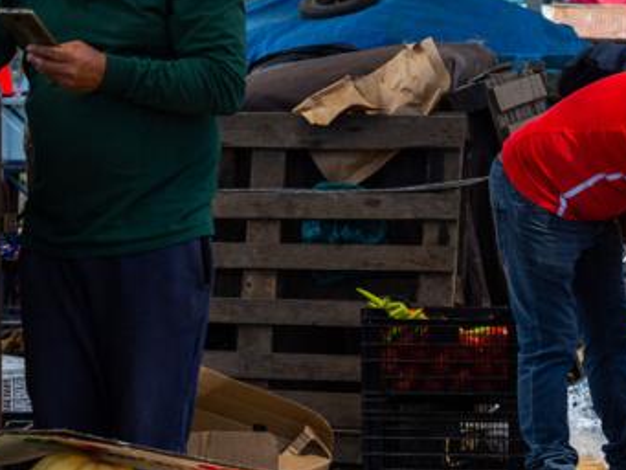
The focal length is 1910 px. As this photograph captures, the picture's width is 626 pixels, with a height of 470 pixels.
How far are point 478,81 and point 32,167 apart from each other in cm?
384

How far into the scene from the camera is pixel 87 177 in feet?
16.0

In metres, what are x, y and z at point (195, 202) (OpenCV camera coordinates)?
(-0.30, -0.08, 4.93)

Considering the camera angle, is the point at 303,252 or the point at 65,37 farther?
the point at 303,252

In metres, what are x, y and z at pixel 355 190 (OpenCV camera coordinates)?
(0.18, -0.19, 8.22)

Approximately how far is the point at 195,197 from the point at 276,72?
3867mm

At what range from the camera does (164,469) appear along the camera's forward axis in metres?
4.19

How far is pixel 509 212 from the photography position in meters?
6.72

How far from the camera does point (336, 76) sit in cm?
858

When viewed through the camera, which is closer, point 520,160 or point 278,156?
point 520,160

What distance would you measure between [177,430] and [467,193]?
3.59 metres

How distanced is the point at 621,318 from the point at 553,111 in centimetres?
84

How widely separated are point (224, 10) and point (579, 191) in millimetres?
2046

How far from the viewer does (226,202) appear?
836 cm

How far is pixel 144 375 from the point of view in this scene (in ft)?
16.0

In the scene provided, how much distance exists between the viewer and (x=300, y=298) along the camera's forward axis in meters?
8.36

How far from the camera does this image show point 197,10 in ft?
15.8

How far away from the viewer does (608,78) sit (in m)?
6.73

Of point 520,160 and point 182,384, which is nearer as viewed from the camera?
point 182,384

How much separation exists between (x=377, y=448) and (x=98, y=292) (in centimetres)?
302

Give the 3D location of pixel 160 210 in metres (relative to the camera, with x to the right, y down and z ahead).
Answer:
(-0.39, -0.06, 4.87)

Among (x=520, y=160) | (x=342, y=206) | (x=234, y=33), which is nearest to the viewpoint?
(x=234, y=33)

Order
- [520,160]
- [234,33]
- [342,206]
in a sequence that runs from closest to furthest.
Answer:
[234,33], [520,160], [342,206]
